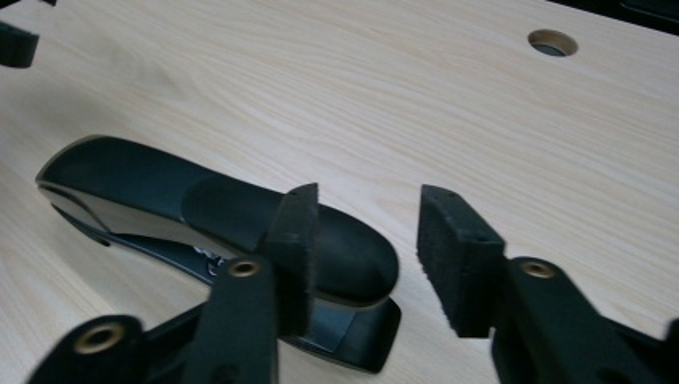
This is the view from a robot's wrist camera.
Need depth of the point at (224, 343) from the camera. (in inches)
=> 2.0 inches.
Taking depth into account, what's the distance between the point at (224, 343) and the point at (196, 24)? (in inches)
=> 16.3 inches.
How far into the scene is the point at (168, 208), counting from the camera? (in inches)
=> 6.2 inches.
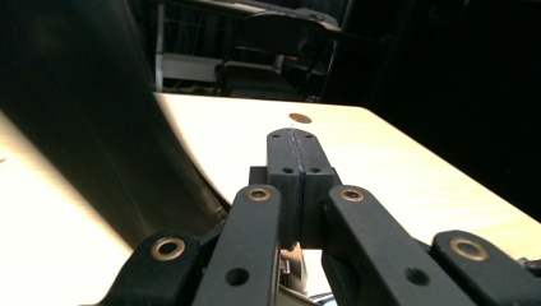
Need depth of the point at (407, 143) from the camera. (in inches)
=> 23.3 inches.
Taking depth into account, what's the distance between the point at (507, 52) and the point at (58, 247)? (in inches)
=> 52.8 inches.
How far into the scene is the point at (313, 269), counting from the camera? (in inches)
=> 10.2 inches.
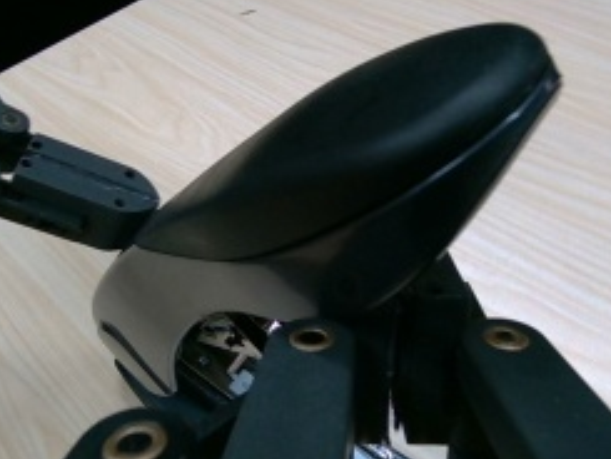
Need depth of the point at (233, 96) from the camera. (in inches)
=> 15.8 inches.
Taking depth into account, what's the distance between the point at (330, 125) and the point at (11, 303)? (in inches)
=> 11.4 inches.
How far into the scene is the point at (330, 125), counting from the camera? (in inches)
=> 3.0 inches.
